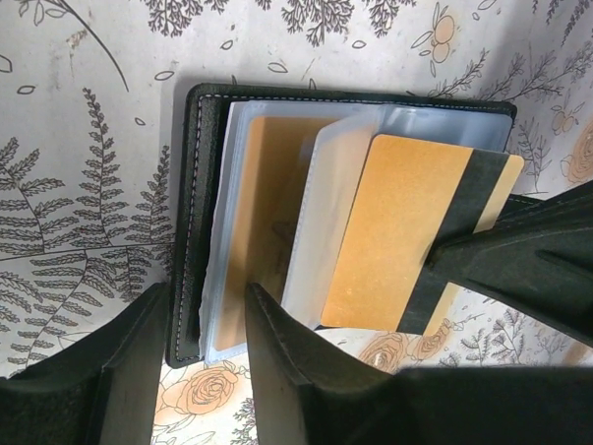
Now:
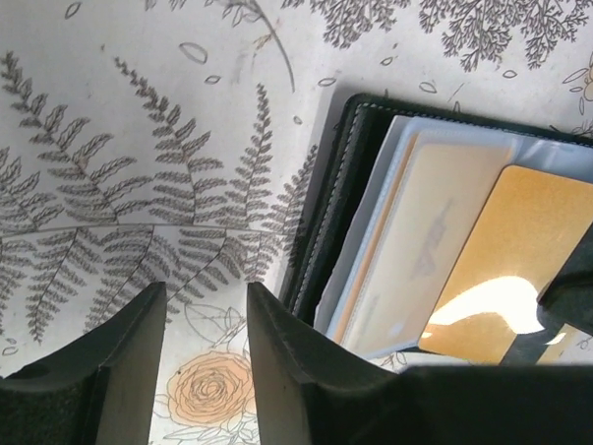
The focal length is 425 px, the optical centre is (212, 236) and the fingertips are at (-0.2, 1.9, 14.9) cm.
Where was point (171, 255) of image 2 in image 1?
[27, 289]
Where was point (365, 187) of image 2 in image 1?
[219, 182]
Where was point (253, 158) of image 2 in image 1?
[97, 169]
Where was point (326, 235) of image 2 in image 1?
[196, 238]
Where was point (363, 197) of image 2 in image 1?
[218, 193]
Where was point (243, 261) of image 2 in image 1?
[113, 279]
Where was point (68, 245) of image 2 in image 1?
out of view
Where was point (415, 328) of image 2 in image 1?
[316, 308]
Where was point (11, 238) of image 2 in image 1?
out of view
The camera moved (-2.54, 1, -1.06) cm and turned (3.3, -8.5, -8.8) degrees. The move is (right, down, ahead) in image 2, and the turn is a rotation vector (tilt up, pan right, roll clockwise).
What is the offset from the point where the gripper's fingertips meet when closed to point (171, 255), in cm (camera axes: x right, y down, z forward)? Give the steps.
Same point in image 1: (27, 289)
Lens distortion: small
Corrected for the turn = (27, 289) rotated by (-3.3, 8.5, 8.8) degrees = (89, 288)
Shift in x = 89 − 171 = -82 px
Pixels from centre = 89 − 212 = -123 px
Depth = (focal length × move right − pixels from centre × move ahead) ÷ shift = (425 × (-2.54) − (-123) × (-1.06)) ÷ (-82) = (-1079.5 − 130.38) ÷ (-82) = -1209.88 ÷ (-82) = 14.8 cm
Right of the camera = (x − centre x) × depth ÷ focal length = (171 − 212) × 14.8 ÷ 425 = -1.4 cm
Down from the camera = (y − centre y) × depth ÷ focal length = (255 − 236) × 14.8 ÷ 425 = 0.7 cm
Offset = (right, down, depth) − fingertips = (-1.4, 0.7, 14.8) − (-0.2, 1.9, 14.9) = (-1.2, -1.2, -0.1) cm
Between the fingers? maybe
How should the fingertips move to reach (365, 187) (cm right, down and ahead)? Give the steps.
Same point in image 1: (219, 182)
Lens distortion: small
Corrected for the turn = (219, 182) rotated by (-3.3, 8.5, 8.8) degrees = (289, 213)
Shift in x = 289 − 365 = -76 px
Pixels from centre = 289 − 212 = 77 px
Depth = (focal length × move right − pixels from centre × move ahead) ÷ shift = (425 × (-2.54) − 77 × (-1.06)) ÷ (-76) = (-1079.5 − (-81.62)) ÷ (-76) = -997.88 ÷ (-76) = 13.1 cm
Right of the camera = (x − centre x) × depth ÷ focal length = (365 − 212) × 13.1 ÷ 425 = 4.7 cm
Down from the camera = (y − centre y) × depth ÷ focal length = (187 − 236) × 13.1 ÷ 425 = -1.5 cm
Offset = (right, down, depth) − fingertips = (4.7, -1.5, 13.1) − (-0.2, 1.9, 14.9) = (4.9, -3.4, -1.8) cm
Between the fingers? no
